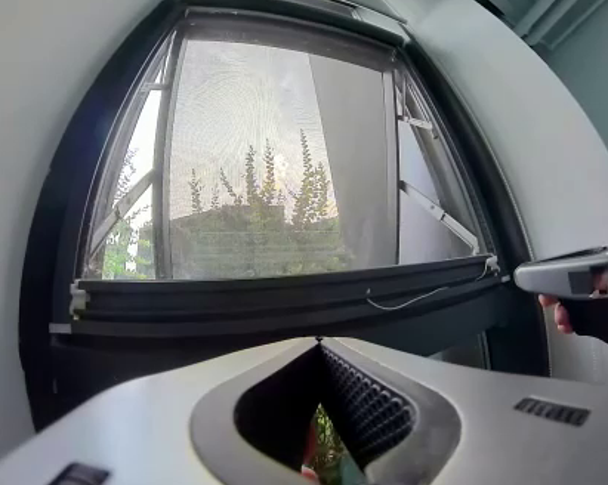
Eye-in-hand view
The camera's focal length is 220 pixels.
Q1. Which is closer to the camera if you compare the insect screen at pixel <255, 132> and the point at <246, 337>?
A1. The point at <246, 337>

